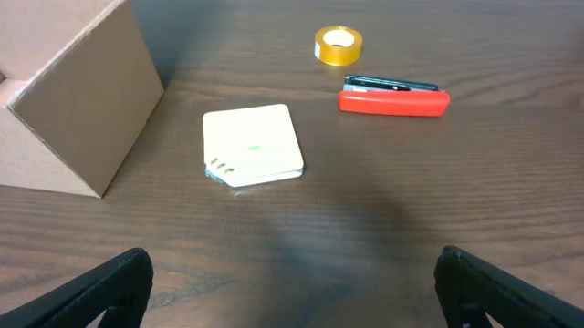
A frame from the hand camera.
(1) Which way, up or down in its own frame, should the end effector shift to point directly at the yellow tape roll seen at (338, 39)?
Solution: up
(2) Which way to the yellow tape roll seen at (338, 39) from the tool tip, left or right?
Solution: right
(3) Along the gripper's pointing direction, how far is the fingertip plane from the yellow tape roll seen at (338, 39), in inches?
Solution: 12.1
